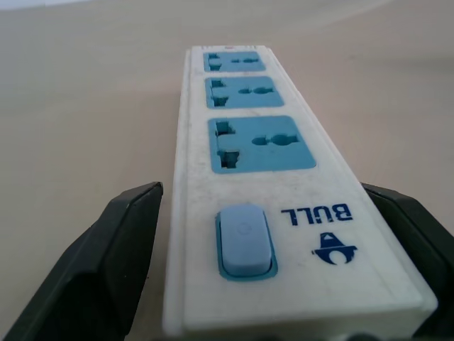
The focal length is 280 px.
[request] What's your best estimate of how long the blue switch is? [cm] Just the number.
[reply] 1.8
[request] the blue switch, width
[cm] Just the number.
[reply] 1.2
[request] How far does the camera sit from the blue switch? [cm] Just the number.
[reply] 6.1
